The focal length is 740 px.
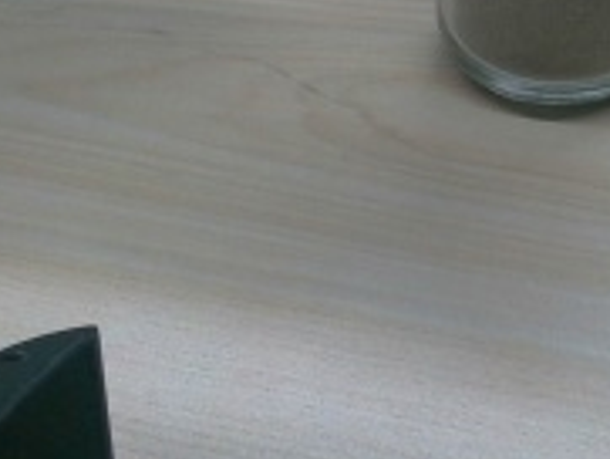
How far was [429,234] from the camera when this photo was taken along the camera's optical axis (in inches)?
8.13

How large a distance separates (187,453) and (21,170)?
0.120 meters

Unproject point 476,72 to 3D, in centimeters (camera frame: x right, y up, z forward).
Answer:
(5.8, 5.2, 24.4)

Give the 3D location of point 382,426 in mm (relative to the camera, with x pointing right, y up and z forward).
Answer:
(18, -46, 167)

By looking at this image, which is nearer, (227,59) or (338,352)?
(338,352)

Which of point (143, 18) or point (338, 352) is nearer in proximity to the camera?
point (338, 352)

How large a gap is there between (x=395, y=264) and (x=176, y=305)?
0.060 meters

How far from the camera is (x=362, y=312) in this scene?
0.191m

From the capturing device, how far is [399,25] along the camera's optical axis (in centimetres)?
28.0

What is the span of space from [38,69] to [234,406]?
166mm

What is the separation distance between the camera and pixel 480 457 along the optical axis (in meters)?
0.158

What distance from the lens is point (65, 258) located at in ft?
0.710

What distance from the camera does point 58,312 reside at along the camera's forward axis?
0.666 ft

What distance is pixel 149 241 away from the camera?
21.7cm

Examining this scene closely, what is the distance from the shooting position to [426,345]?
0.592 ft

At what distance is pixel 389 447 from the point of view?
16.3 centimetres

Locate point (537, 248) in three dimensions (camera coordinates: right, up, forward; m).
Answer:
(0.065, -0.005, 0.198)

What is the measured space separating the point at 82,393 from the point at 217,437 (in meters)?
0.092

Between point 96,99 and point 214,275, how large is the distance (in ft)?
0.315

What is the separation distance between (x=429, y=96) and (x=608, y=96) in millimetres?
58
